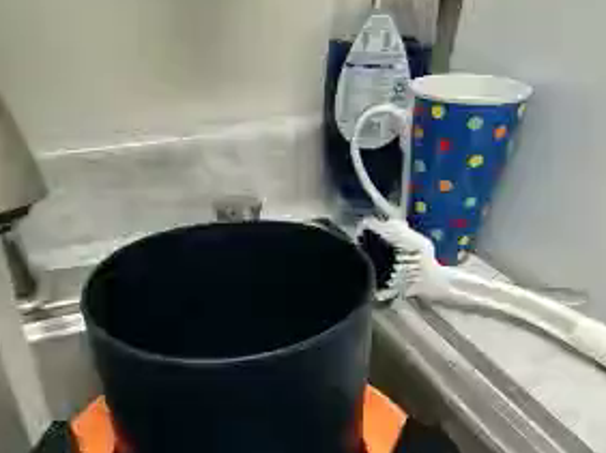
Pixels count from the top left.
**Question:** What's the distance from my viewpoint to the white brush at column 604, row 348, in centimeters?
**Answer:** approx. 36 centimeters

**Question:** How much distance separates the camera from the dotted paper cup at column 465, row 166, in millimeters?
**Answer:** approx. 423 millimeters

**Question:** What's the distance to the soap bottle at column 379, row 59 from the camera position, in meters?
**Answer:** approx. 0.47 meters

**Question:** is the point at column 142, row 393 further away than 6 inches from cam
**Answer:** no

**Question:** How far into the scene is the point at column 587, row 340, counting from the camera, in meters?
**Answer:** approx. 0.36 meters

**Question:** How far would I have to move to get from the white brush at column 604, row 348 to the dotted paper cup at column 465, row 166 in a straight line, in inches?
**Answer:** approx. 6 inches

